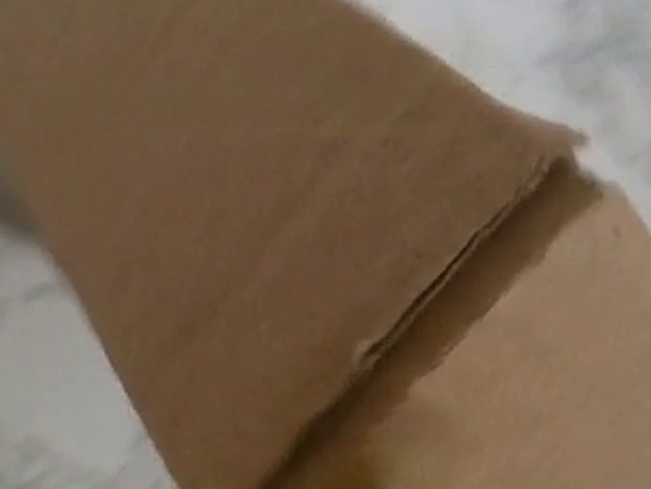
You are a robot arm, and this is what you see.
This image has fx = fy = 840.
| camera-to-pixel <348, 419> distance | 0.085 metres. |
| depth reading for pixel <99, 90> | 0.124 metres. |
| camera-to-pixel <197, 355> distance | 0.097 metres. |
